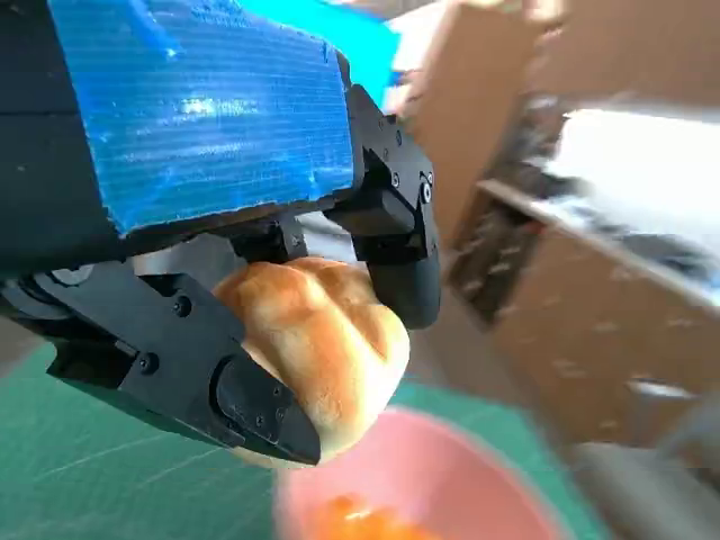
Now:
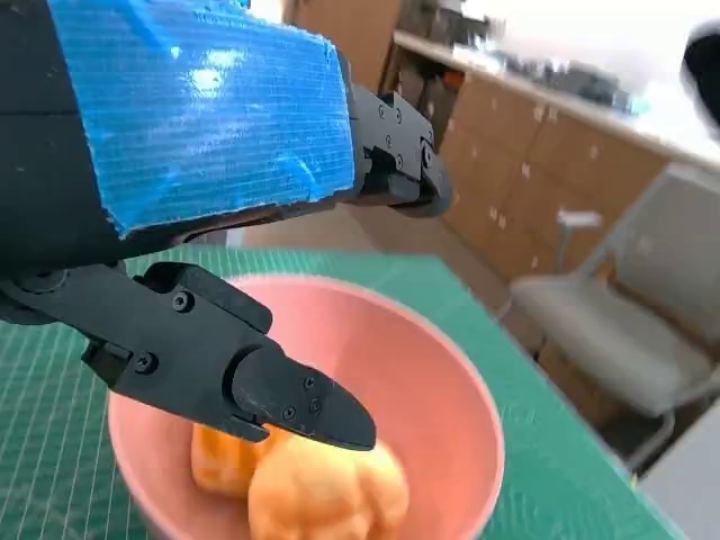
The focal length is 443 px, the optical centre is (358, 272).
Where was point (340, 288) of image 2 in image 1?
[438, 436]
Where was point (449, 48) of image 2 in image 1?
[533, 200]
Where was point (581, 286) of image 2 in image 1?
[657, 463]
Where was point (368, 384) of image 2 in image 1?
[451, 531]
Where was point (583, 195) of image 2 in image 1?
[663, 363]
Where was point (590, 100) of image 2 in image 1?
[673, 269]
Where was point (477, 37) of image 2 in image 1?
[560, 195]
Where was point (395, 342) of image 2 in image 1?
[481, 496]
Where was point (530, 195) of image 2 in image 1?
[604, 353]
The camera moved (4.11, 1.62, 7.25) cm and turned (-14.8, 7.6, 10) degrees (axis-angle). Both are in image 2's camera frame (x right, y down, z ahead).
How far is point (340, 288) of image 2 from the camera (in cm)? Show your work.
Match in image 1: (438, 436)
Lens distortion: small
Without the rotation = (438, 436) rotated by (14.8, -7.6, -10) degrees = (391, 303)
Disparity in x = 391 − 340 = 51 px
Pixels from centre = 391 − 358 = 33 px
Depth = (focal length × move right − pixels from centre × move ahead) ÷ disparity = (443 × 4.11 − 33 × 7.25) ÷ 51 = (1820.73 − 239.25) ÷ 51 = 1581.48 ÷ 51 = 31.0 cm
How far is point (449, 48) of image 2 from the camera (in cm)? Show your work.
Match in image 1: (533, 200)
Lens distortion: small
Without the rotation = (533, 200) rotated by (14.8, -7.6, -10) degrees = (454, 54)
Disparity in y = 54 − 48 = 6 px, too small to triangulate
Depth by eye ≈ 265.1 cm
